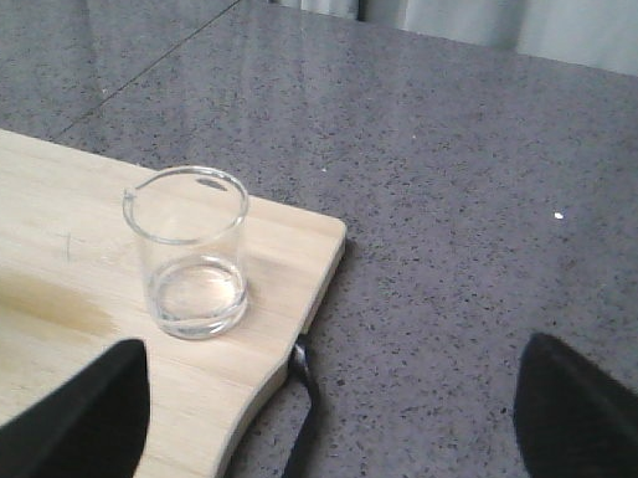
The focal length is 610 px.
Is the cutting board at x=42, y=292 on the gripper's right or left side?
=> Left.
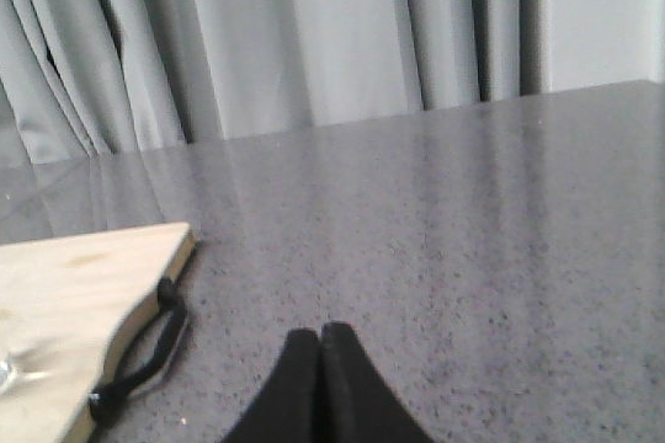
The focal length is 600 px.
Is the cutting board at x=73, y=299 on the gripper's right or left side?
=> Left.
